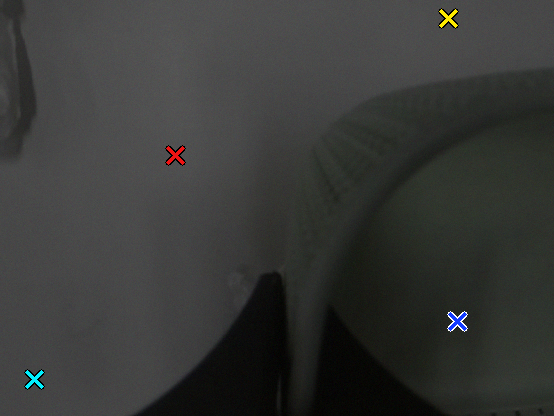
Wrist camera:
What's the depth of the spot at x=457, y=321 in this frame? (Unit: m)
0.153 m
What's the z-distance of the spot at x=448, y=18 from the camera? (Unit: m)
0.192 m
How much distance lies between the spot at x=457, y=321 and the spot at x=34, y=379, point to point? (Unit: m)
0.207 m
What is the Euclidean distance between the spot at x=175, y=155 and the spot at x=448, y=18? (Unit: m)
0.138 m
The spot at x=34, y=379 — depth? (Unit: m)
0.220 m
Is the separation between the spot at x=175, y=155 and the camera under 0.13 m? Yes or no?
no
